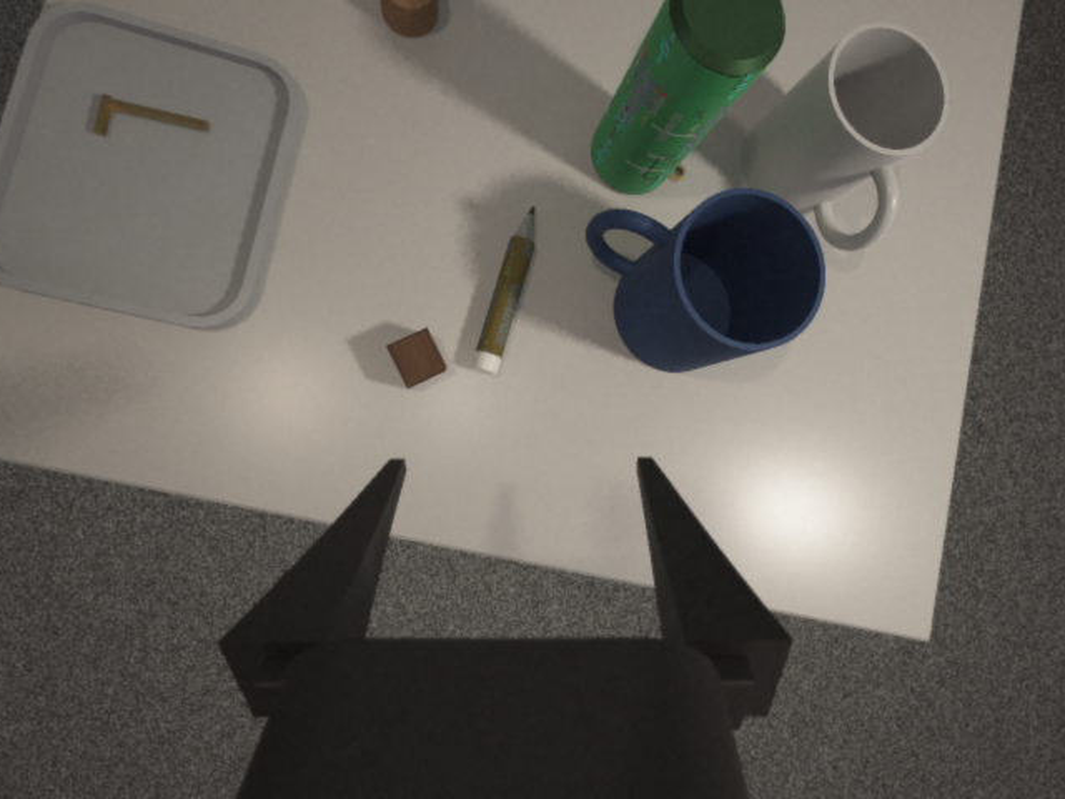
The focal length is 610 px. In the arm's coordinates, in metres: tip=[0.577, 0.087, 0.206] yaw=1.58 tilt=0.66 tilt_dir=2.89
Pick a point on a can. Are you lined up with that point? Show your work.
Can: pixel (683, 85)
Where the gripper would land if it went straight down: (477, 452)
Gap right in the picture ~ 0.082 m
Gap up in the picture ~ 0.163 m
Picture right, in the arm's axes = (cos(yaw), sin(yaw)) = (cos(1.58), sin(1.58)) = (-0.009, 1.000)
Picture up, in the arm's axes = (-sin(yaw), cos(yaw)) = (-1.000, -0.009)
Move = gap right * picture right + gap up * picture up = 0.082 * (-0.009, 1.000) + 0.163 * (-1.000, -0.009) = (-0.164, 0.081) m
Target = tip + move = (0.577, 0.087) + (-0.164, 0.081) = (0.413, 0.168) m
Length of the move = sqrt((-0.164)**2 + 0.081**2) = 0.183 m
Lined up (within 0.02 m)? 0.183 >= 0.02, so no
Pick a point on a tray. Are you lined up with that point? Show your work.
Tray: pixel (142, 180)
Where the gripper would land if it went straight down: (477, 452)
Gap right in the picture ~ -0.180 m
Gap up in the picture ~ 0.148 m
Picture right, in the arm's axes = (cos(yaw), sin(yaw)) = (cos(1.58), sin(1.58)) = (-0.009, 1.000)
Picture up, in the arm's axes = (-sin(yaw), cos(yaw)) = (-1.000, -0.009)
Move = gap right * picture right + gap up * picture up = -0.180 * (-0.009, 1.000) + 0.148 * (-1.000, -0.009) = (-0.146, -0.181) m
Target = tip + move = (0.577, 0.087) + (-0.146, -0.181) = (0.431, -0.094) m
Length of the move = sqrt((-0.146)**2 + (-0.181)**2) = 0.233 m
Lined up (within 0.02 m)? 0.233 >= 0.02, so no
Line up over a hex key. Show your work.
Hex key: pixel (143, 112)
Where the gripper would land if it went straight down: (477, 452)
Gap right in the picture ~ -0.178 m
Gap up in the picture ~ 0.183 m
Picture right, in the arm's axes = (cos(yaw), sin(yaw)) = (cos(1.58), sin(1.58)) = (-0.009, 1.000)
Picture up, in the arm's axes = (-sin(yaw), cos(yaw)) = (-1.000, -0.009)
Move = gap right * picture right + gap up * picture up = -0.178 * (-0.009, 1.000) + 0.183 * (-1.000, -0.009) = (-0.181, -0.180) m
Target = tip + move = (0.577, 0.087) + (-0.181, -0.180) = (0.396, -0.093) m
Length of the move = sqrt((-0.181)**2 + (-0.180)**2) = 0.255 m
Lined up to begin with (within 0.02 m)? 0.255 >= 0.02, so no
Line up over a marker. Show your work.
Marker: pixel (505, 298)
Where the gripper would land if it went straight down: (477, 452)
Gap right in the picture ~ 0.014 m
Gap up in the picture ~ 0.088 m
Picture right, in the arm's axes = (cos(yaw), sin(yaw)) = (cos(1.58), sin(1.58)) = (-0.009, 1.000)
Picture up, in the arm's axes = (-sin(yaw), cos(yaw)) = (-1.000, -0.009)
Move = gap right * picture right + gap up * picture up = 0.014 * (-0.009, 1.000) + 0.088 * (-1.000, -0.009) = (-0.088, 0.013) m
Target = tip + move = (0.577, 0.087) + (-0.088, 0.013) = (0.489, 0.100) m
Length of the move = sqrt((-0.088)**2 + 0.013**2) = 0.089 m
Lined up to begin with (within 0.02 m)? 0.089 >= 0.02, so no
